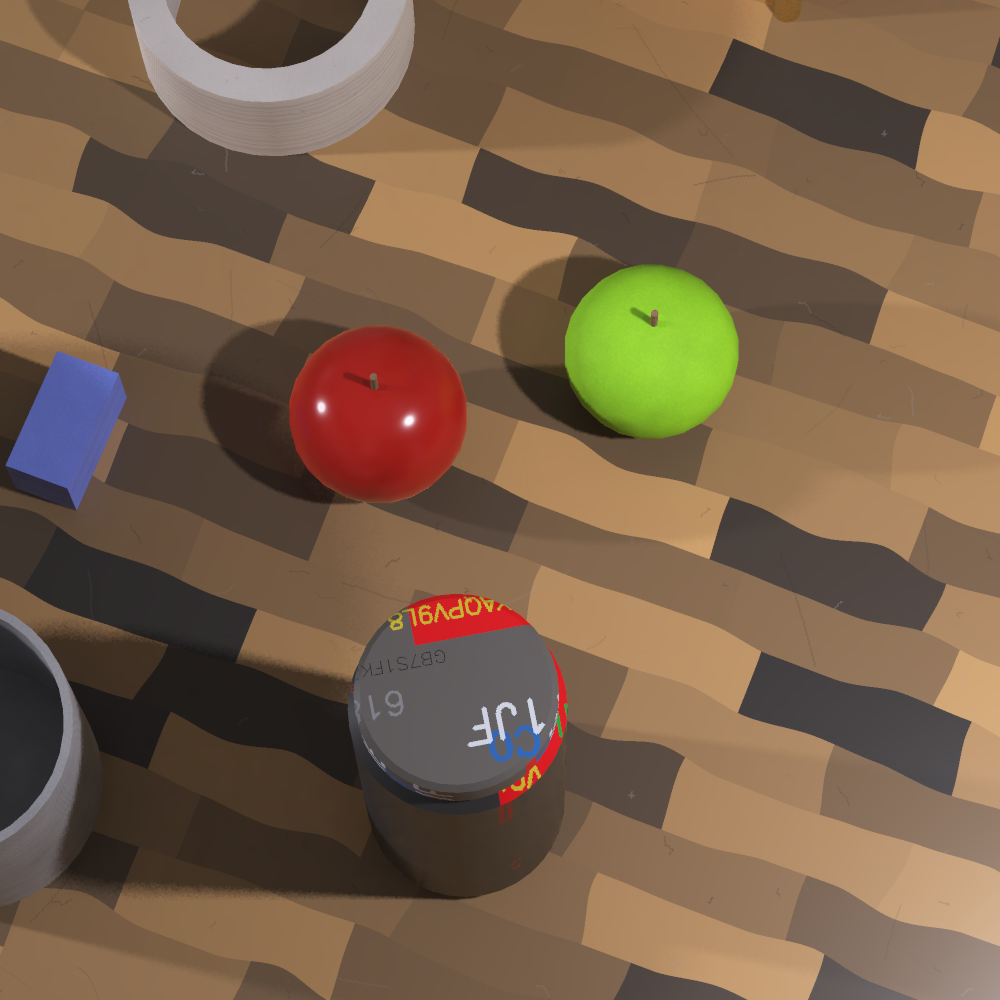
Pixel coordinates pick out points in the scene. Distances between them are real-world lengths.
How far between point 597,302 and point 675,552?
0.094 metres

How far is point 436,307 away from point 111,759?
0.201m

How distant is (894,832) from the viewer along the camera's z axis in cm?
120.8

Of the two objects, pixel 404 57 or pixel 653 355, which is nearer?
pixel 653 355

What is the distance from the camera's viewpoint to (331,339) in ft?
4.007

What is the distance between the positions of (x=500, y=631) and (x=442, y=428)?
0.149 m

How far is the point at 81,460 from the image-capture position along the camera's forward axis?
1.228 meters

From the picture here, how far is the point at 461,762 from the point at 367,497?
178mm

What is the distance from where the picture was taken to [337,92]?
1250mm

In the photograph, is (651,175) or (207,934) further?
(651,175)

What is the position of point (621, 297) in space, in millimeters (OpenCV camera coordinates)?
(42, -70, 1212)

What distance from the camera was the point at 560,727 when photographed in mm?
1083

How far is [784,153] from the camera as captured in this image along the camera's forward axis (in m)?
1.286

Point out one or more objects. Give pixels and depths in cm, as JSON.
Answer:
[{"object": "block", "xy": [66, 430], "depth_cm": 122.9}]

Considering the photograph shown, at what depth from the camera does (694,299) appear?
1.213 meters

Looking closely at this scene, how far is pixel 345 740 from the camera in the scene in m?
1.220

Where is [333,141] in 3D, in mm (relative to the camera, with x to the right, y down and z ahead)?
(-61, -131, 1287)
